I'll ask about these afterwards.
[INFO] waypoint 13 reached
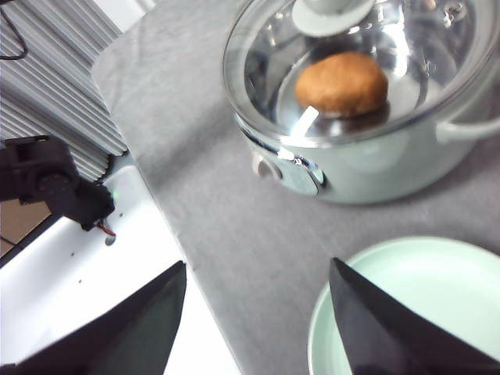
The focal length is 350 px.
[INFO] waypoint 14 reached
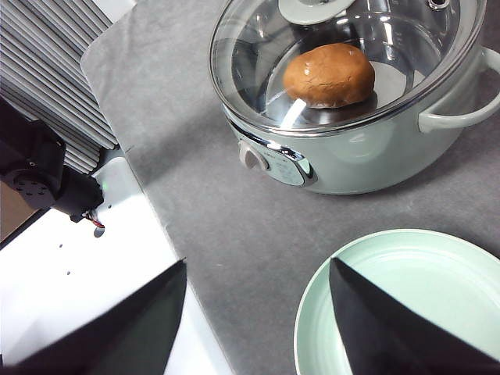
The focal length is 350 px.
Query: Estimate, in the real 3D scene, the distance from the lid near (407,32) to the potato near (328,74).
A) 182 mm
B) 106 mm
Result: B)
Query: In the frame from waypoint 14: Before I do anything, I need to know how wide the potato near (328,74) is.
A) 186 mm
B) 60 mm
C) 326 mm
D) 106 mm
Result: B)
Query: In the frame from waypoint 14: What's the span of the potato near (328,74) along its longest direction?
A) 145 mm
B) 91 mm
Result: B)
